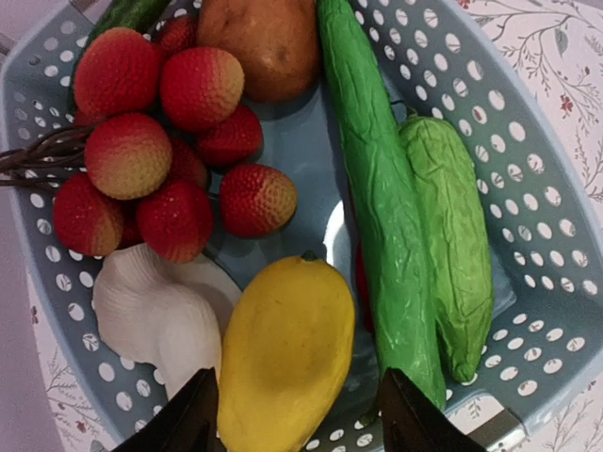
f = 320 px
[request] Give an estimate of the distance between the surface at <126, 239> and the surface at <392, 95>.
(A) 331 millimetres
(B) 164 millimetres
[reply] B
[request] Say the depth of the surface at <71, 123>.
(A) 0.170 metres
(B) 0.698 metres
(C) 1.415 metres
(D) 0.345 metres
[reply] A
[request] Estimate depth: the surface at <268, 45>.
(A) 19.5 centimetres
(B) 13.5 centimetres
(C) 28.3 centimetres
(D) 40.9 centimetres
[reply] B
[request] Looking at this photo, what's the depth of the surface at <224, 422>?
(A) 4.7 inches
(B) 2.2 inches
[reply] A
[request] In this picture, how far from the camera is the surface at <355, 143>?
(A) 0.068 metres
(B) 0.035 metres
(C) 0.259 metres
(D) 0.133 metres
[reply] D
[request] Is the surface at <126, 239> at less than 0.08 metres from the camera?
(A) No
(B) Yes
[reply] A
